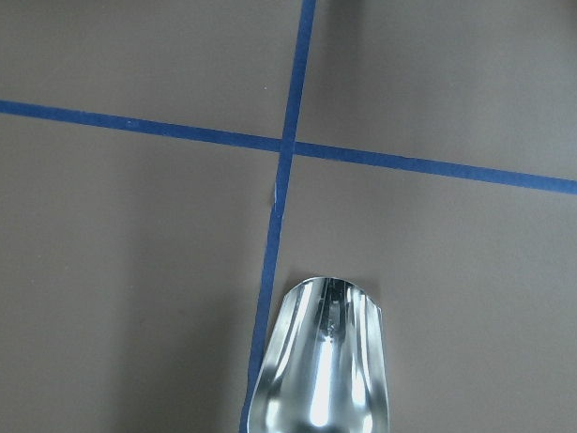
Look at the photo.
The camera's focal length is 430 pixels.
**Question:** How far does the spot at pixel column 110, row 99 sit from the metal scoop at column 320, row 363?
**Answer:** 25.6 centimeters.

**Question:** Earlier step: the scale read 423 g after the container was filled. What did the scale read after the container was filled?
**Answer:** The scale read 423 g.

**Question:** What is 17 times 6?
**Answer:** 102

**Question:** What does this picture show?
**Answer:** A shiny, curved metal piece that looks like a scoop is seen over a plain grey surface crossed by two blue lines.

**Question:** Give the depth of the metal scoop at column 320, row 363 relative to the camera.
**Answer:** 31.6 centimeters.

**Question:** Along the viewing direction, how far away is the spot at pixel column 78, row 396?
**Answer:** 34.6 centimeters.

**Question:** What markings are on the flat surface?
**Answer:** Two straight blue lines cross each other on it.

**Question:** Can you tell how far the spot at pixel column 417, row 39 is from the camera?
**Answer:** 32.5 centimeters.

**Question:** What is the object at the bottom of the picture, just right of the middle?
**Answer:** A shiny metal scoop-like piece

